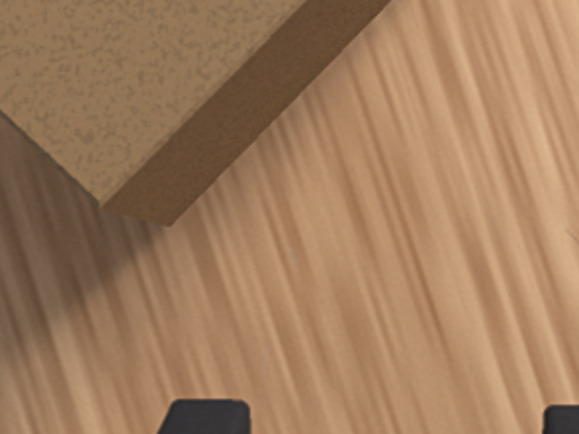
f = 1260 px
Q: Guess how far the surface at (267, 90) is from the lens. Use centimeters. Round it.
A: Around 24 centimeters.
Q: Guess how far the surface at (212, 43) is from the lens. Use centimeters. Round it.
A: Around 20 centimeters.
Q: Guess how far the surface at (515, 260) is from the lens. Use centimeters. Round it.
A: Around 28 centimeters.
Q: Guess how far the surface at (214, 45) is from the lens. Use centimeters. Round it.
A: Around 20 centimeters.
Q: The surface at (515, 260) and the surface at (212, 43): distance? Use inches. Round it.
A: Close to 4 inches.
